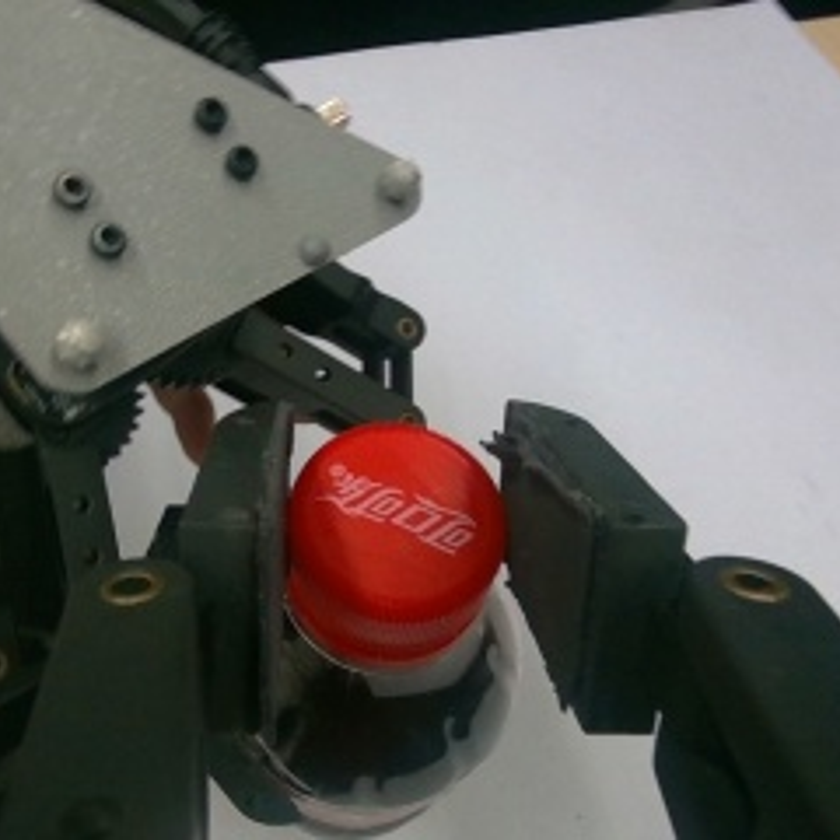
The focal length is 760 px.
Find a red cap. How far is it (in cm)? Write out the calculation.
Position in the image: (393, 505)
Edges: (395, 425), (395, 663)
Size in the image = 663 - 425 = 238 px
Physical size ~ 3.6 cm
Depth = focal length * physical size / size in the image = 760 * 3.6 / 238 = 11.5 cm
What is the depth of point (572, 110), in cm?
45.5
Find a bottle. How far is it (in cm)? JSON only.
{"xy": [404, 663], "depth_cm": 11.6}
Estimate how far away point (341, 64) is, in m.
0.477
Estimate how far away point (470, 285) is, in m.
0.384
